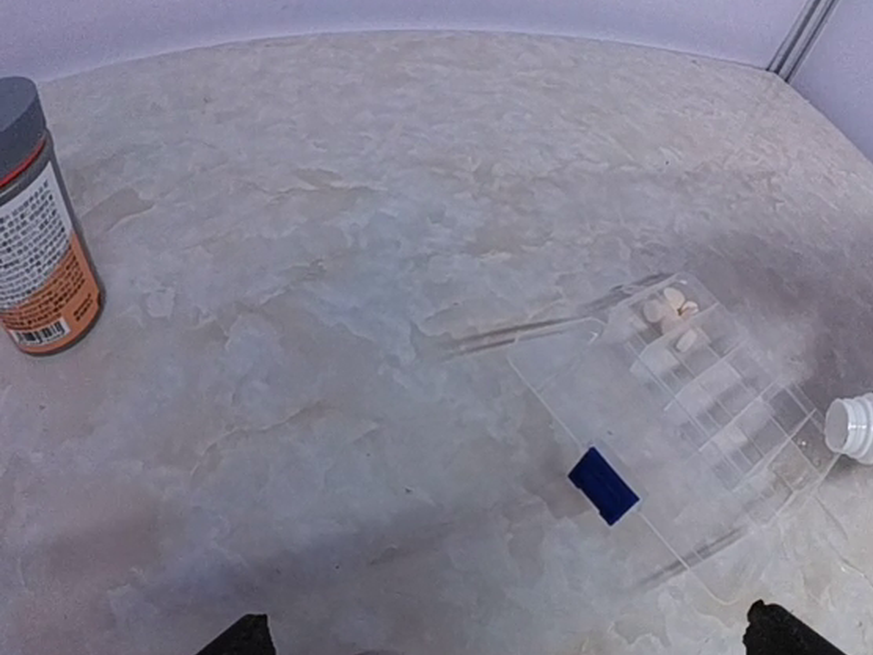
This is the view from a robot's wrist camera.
Prompt: Is it untrue that the small white bottle at column 870, row 426 is not right of the grey-capped orange-labelled bottle at column 51, row 289?
Response: yes

Prompt: Which side of the grey-capped orange-labelled bottle at column 51, row 289, left or right as the camera sees it, would you poke so that it slides closer to the small white bottle at column 870, row 426?
Response: left

Prompt: Reading the picture downward from its upper edge, which comes last, the small white bottle at column 870, row 426 or the grey-capped orange-labelled bottle at column 51, row 289?
Response: the small white bottle

